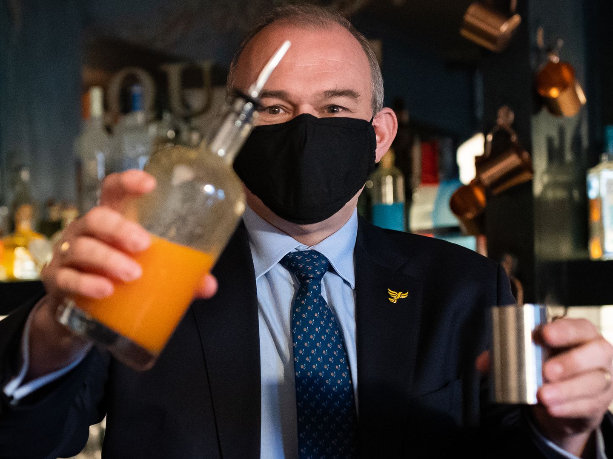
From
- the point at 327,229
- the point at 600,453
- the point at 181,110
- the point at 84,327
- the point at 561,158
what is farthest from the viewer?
the point at 181,110

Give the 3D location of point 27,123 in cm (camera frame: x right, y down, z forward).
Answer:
(-107, -41, 285)

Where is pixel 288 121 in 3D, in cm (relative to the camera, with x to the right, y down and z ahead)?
(-3, -19, 132)

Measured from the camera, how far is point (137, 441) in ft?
4.25

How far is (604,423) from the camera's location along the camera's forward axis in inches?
38.4

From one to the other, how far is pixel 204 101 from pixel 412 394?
161 centimetres

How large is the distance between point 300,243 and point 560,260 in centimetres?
101

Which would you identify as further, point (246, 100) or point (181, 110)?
point (181, 110)

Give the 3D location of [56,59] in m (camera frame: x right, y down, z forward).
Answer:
(-0.96, -0.65, 2.86)

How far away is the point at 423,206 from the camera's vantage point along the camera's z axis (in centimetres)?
243

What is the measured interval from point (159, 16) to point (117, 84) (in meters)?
0.36

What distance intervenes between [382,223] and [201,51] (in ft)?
3.27

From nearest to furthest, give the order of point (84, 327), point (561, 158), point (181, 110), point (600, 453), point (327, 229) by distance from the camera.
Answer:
1. point (84, 327)
2. point (600, 453)
3. point (327, 229)
4. point (561, 158)
5. point (181, 110)

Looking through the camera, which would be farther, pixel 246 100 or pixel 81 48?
pixel 81 48

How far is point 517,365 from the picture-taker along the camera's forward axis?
2.66ft

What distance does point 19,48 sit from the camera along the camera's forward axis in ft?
9.34

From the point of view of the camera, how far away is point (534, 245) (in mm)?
2087

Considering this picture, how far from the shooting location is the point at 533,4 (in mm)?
2154

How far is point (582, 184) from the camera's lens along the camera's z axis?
2.27 meters

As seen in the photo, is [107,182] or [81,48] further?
[81,48]

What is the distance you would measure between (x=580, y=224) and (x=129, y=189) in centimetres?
180

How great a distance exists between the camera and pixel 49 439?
1080 mm

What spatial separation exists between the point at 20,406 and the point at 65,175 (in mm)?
2021
